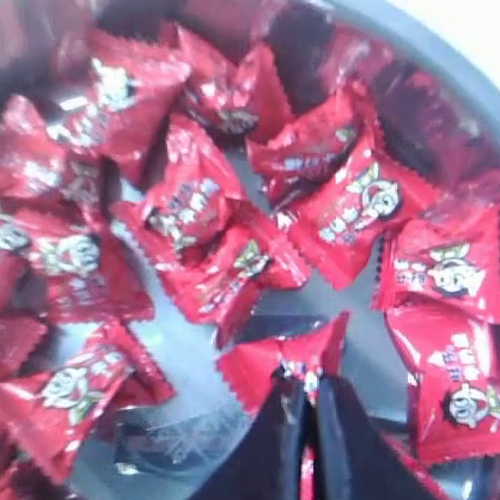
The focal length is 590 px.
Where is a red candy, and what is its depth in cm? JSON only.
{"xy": [336, 224], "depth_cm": 16.2}
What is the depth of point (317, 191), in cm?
16.3
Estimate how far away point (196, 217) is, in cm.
15.8
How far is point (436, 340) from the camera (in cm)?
16.4
